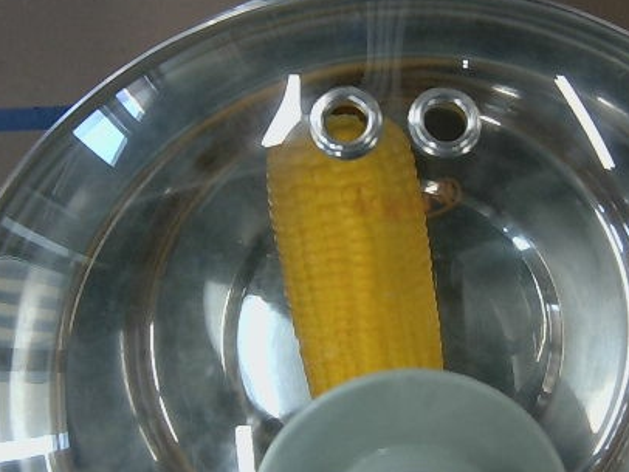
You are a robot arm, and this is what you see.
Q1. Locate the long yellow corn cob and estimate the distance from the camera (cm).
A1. column 357, row 263, 22.7cm

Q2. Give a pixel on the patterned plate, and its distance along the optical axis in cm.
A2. no patterned plate in this image

